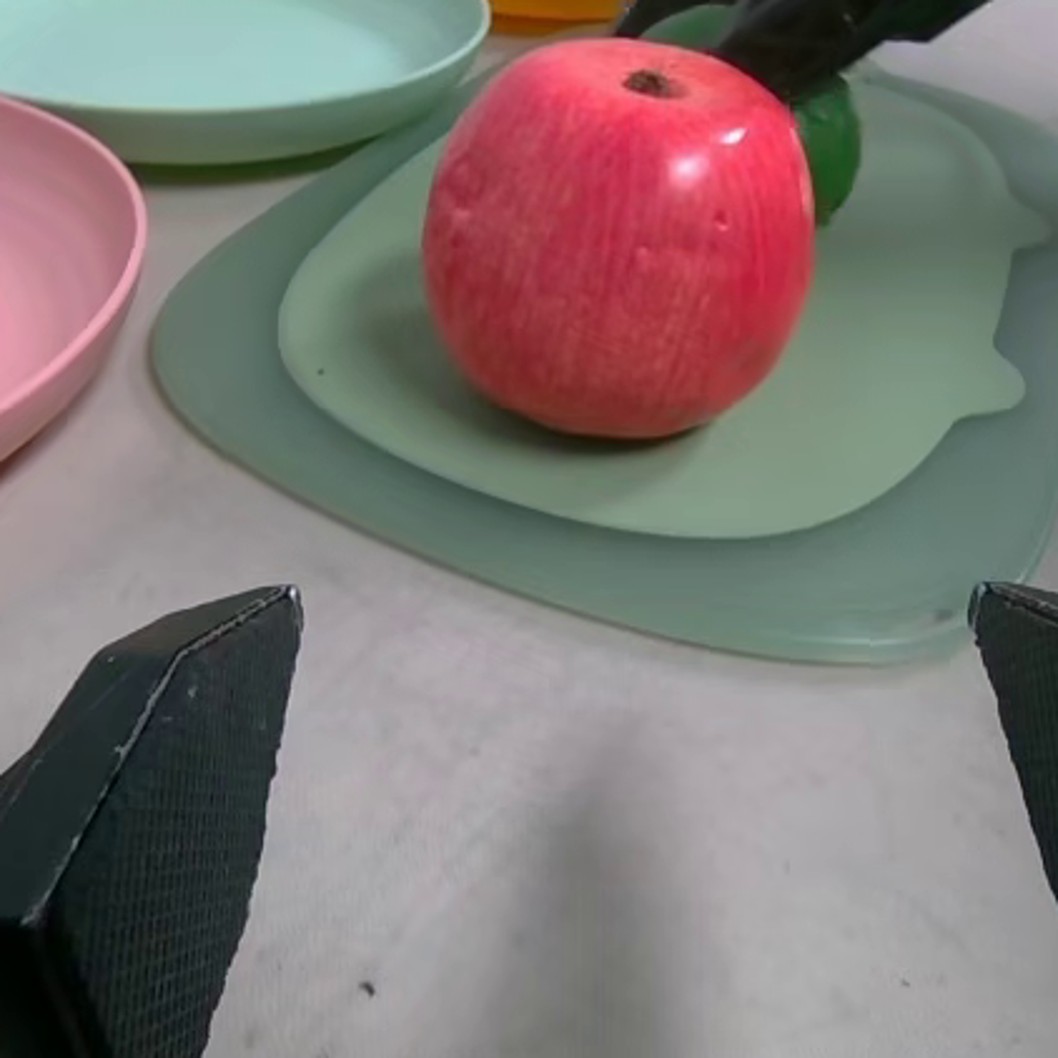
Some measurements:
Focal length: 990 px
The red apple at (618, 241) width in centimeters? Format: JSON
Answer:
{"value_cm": 7.1}
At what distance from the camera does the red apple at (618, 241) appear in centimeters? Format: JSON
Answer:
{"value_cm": 16.5}
